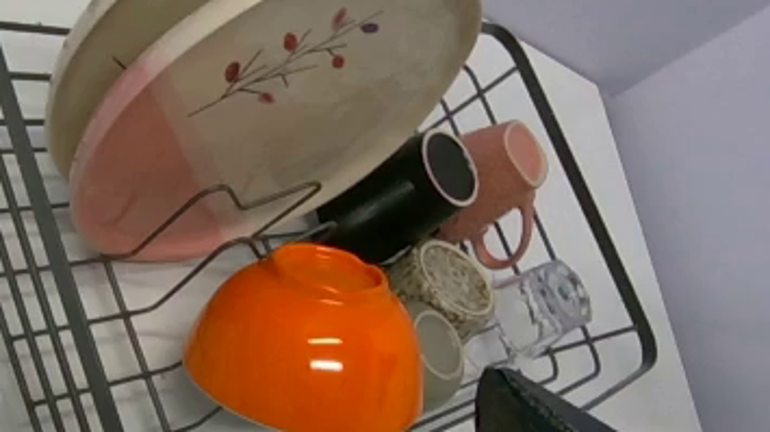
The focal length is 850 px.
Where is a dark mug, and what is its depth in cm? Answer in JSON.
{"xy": [426, 183], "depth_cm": 47.9}
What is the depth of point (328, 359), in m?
0.36
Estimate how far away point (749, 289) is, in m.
0.83
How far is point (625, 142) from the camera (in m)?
0.96
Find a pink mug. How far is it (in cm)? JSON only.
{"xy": [508, 155], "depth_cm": 52.4}
